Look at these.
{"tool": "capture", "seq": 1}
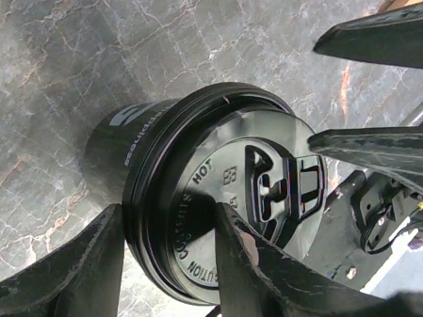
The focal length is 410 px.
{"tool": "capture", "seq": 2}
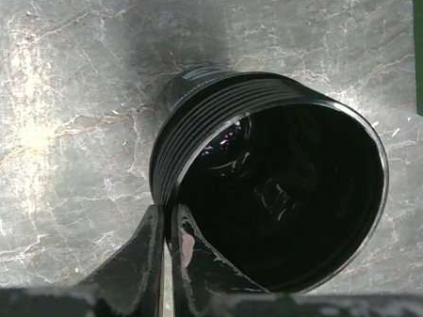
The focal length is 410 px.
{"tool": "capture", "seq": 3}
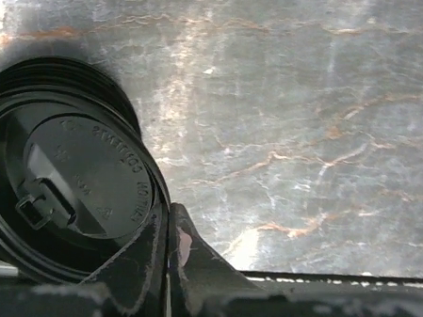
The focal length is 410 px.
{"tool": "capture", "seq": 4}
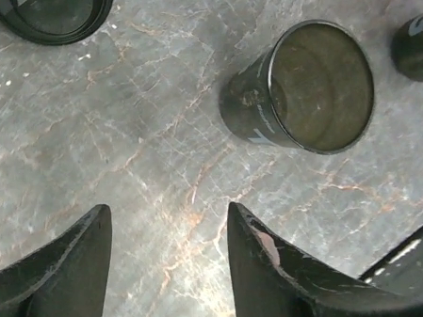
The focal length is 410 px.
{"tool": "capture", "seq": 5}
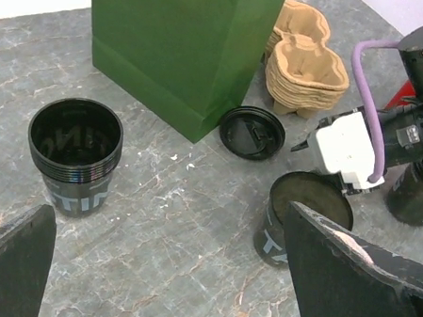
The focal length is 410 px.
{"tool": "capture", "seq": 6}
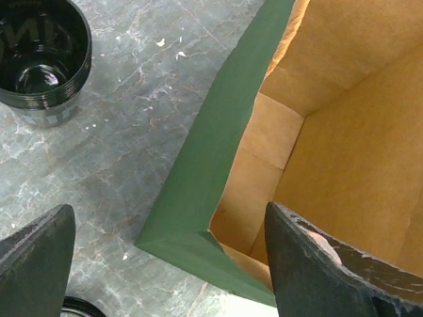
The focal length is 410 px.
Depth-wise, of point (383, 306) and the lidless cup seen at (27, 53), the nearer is point (383, 306).
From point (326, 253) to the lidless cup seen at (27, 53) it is 33.8 cm.
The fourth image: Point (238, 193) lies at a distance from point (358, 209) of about 13.3 cm.
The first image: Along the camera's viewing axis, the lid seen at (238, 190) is 15.5 cm out.
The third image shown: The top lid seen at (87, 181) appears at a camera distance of 17.3 cm.
